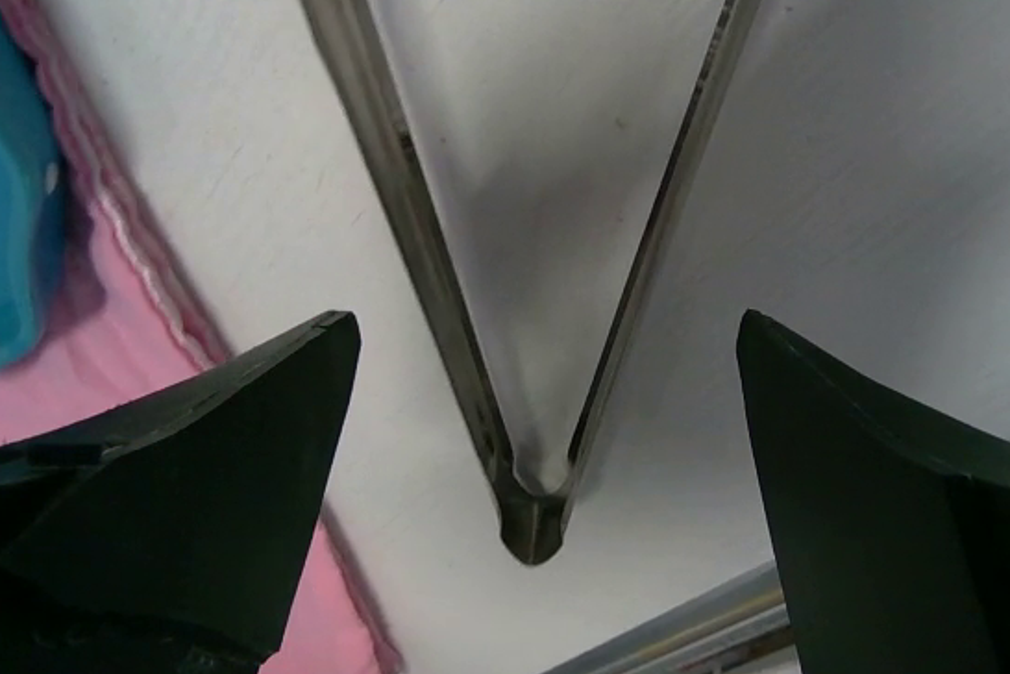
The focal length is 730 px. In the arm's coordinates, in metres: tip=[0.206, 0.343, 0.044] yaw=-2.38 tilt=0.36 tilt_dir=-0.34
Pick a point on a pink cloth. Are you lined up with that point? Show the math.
Pink cloth: at (128, 334)
Where the gripper would land: (576, 252)
Gap right in the picture ≈ -0.129 m
Gap up in the picture ≈ -0.037 m
Picture right, in the arm's axes = (cos(yaw), sin(yaw)) = (cos(-2.38), sin(-2.38)) = (-0.724, -0.690)
Picture up, in the arm's axes = (-sin(yaw), cos(yaw)) = (0.690, -0.724)
Move = gap right × picture right + gap up × picture up = -0.129 × (-0.724, -0.690) + (-0.037) × (0.690, -0.724) = (0.068, 0.116) m
New position = tip + move = (0.206, 0.343) + (0.068, 0.116) = (0.274, 0.459) m
Distance to move = √(0.068² + 0.116²) = 0.134 m
Lined up (within 0.02 m)? 0.134 ≥ 0.02, so no
